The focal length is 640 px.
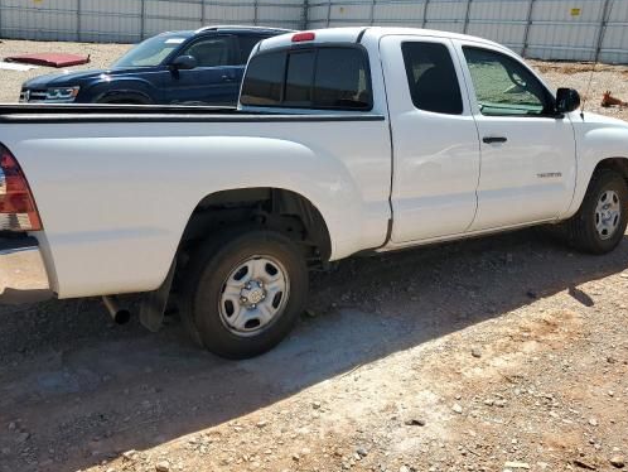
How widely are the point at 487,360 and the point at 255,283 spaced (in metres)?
1.46

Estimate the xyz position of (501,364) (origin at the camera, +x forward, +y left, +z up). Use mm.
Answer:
(3849, -1103, -752)

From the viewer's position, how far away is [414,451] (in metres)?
3.02

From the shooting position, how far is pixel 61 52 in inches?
945

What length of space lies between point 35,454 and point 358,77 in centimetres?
287

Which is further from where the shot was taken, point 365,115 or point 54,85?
point 54,85

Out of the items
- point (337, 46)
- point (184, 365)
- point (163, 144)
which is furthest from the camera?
point (337, 46)

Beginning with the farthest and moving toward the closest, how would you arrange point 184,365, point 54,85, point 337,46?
1. point 54,85
2. point 337,46
3. point 184,365

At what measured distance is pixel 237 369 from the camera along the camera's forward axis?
3.68 meters

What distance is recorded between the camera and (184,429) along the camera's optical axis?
10.3 ft

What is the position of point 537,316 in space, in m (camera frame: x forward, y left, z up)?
(4.53, -1.55, -0.55)

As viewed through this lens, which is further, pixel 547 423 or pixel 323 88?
pixel 323 88

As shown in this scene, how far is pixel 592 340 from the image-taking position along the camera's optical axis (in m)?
4.17

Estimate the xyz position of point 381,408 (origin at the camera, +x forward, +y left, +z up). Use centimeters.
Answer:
(335, -35, -88)

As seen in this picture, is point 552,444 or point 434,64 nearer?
point 552,444

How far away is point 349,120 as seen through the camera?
3773mm

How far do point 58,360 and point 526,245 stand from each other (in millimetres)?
4196

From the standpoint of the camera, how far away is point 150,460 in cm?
290

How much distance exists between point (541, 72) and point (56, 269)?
2047cm

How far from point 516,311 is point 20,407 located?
3239 millimetres

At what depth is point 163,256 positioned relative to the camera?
3.21 metres

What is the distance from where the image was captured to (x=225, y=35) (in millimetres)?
9442

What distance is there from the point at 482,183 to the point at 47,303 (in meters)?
3.13
